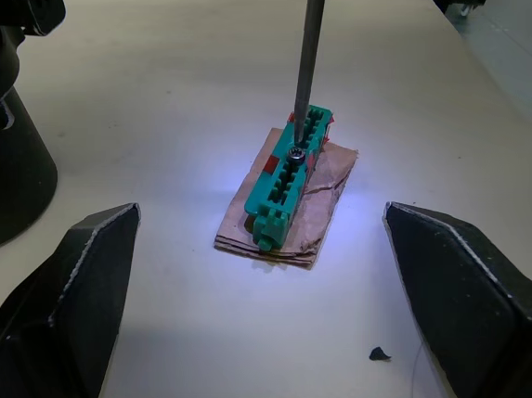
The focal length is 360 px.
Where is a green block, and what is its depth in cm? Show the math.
Pixel: (275, 196)
Endpoints: (264, 168), (305, 184)
Size in the image = sqrt((305 - 264)^2 + (184 - 168)^2) = 44 px
Real size: about 1.3 cm
Distance from the camera = focal length * real size / size in the image = 360 * 1.3 / 44 = 10.6 cm
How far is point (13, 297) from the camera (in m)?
0.061
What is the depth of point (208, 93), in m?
0.146
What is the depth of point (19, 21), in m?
0.072
